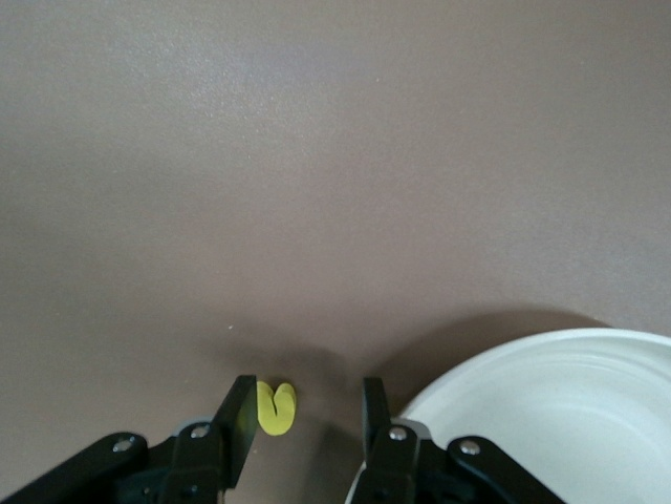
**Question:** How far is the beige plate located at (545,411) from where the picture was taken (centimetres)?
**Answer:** about 17.3 cm

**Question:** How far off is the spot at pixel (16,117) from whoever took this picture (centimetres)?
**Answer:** about 16.8 cm

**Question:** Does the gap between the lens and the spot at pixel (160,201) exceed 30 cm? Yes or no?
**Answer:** no

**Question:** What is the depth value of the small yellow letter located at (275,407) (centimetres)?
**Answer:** about 17.1 cm

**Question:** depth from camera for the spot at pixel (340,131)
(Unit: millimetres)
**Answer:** about 170 mm

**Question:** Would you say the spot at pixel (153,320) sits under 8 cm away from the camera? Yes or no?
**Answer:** no

